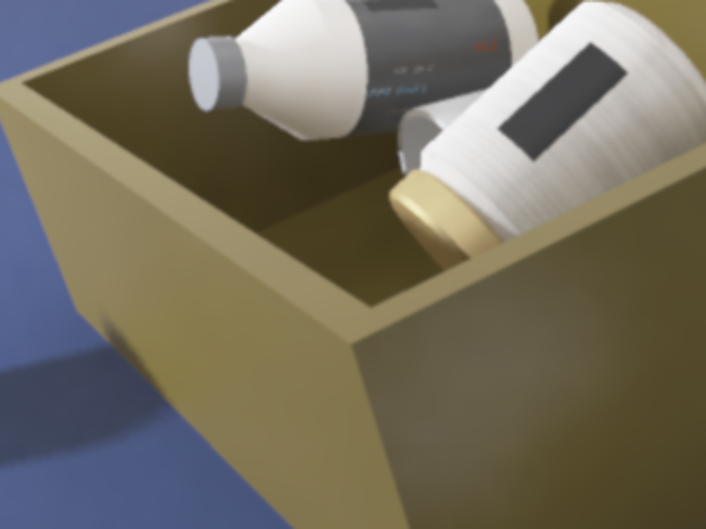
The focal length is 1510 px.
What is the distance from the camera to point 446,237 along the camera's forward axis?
51.1 cm

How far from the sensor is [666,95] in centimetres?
51.3

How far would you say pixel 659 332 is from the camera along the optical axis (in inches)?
16.89

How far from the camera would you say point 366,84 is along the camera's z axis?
64.2 centimetres

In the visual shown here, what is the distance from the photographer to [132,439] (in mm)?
624

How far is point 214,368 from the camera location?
53.7 cm

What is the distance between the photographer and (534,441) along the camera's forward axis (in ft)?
1.375

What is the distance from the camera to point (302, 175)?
77.9 cm

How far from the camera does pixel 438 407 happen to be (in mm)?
401

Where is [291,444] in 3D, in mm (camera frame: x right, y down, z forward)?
(-20, 57, 484)
